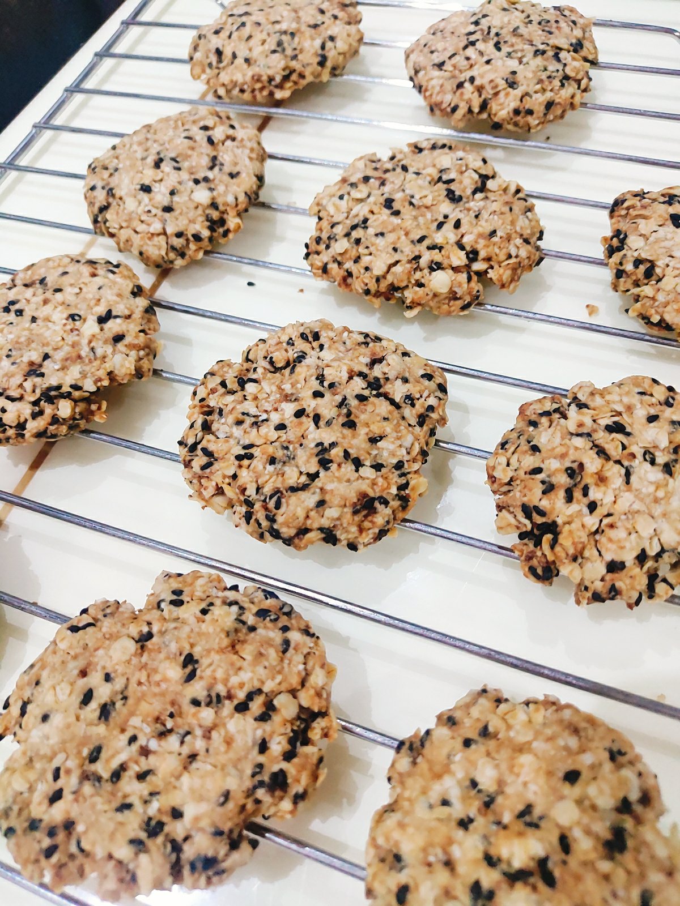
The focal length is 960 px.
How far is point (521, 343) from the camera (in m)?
0.256
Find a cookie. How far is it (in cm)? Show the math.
Pixel: (314, 435)
Endpoints: (183, 464), (444, 406)
Size in pixels = sqrt((444 - 183)^2 + (464 - 406)^2) = 267 px
Physical size ≈ 6.3 cm
Depth = focal length * physical size / size in pixels = 960 * 6.3 / 267 = 22.7 cm
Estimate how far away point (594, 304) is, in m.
0.259
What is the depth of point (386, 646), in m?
0.225
